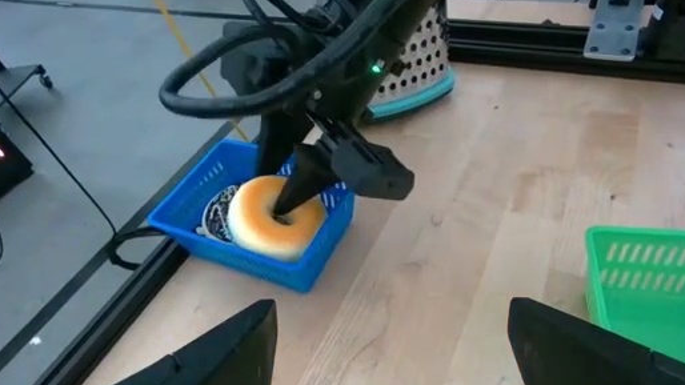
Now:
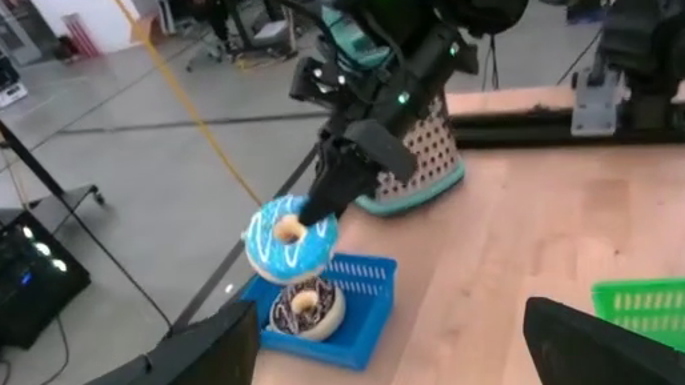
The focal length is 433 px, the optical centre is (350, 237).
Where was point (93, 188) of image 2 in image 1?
[40, 69]
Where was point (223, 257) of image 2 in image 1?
[180, 164]
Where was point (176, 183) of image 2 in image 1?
[135, 76]
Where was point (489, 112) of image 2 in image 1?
[492, 21]
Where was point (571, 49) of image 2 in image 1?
out of view
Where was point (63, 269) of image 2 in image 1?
[0, 155]
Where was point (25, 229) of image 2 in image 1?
out of view
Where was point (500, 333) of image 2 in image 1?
[468, 272]
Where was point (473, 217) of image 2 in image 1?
[456, 138]
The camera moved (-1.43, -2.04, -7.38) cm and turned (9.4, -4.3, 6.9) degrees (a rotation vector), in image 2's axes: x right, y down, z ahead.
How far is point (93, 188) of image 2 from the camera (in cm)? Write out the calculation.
Same point in image 1: (40, 69)
Lens distortion: small
Corrected for the turn = (40, 69) rotated by (-9.4, 4.3, -6.9) degrees = (86, 185)
Shift in x = 86 - 93 = -7 px, too small to triangulate
Depth by eye ≈ 286.8 cm
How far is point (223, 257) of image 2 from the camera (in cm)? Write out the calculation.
Same point in image 1: (180, 164)
Lens distortion: small
Corrected for the turn = (180, 164) rotated by (-9.4, 4.3, -6.9) degrees = (215, 255)
Shift in x = 215 - 223 = -8 px, too small to triangulate
Depth by eye ≈ 205.9 cm
